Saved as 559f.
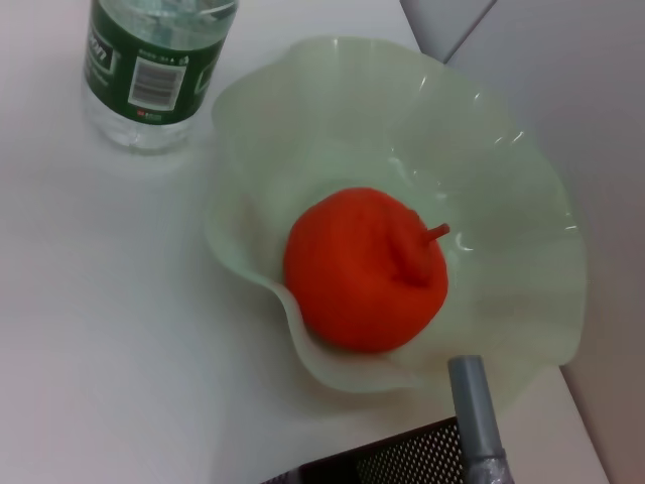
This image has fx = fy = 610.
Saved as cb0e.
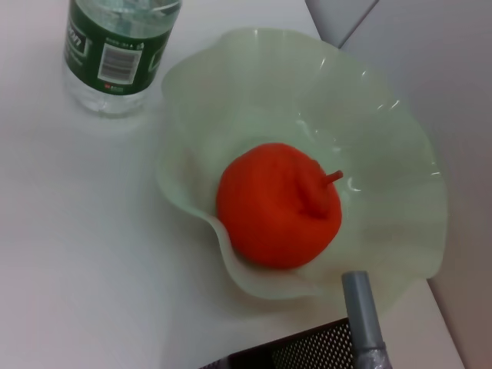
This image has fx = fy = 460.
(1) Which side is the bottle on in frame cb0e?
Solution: left
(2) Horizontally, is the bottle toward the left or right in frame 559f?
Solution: left
